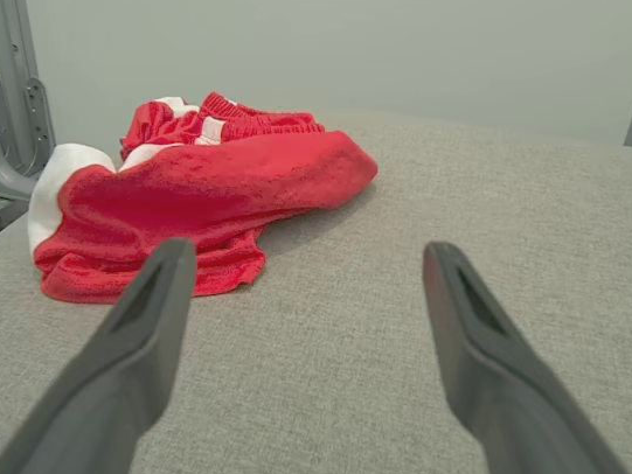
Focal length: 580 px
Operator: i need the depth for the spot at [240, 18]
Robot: 0.876 metres
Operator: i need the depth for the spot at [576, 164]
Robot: 0.457 metres
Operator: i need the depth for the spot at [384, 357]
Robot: 0.271 metres
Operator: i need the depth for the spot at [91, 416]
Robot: 0.069 metres
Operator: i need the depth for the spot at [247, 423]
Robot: 0.242 metres
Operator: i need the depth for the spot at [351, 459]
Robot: 0.231 metres
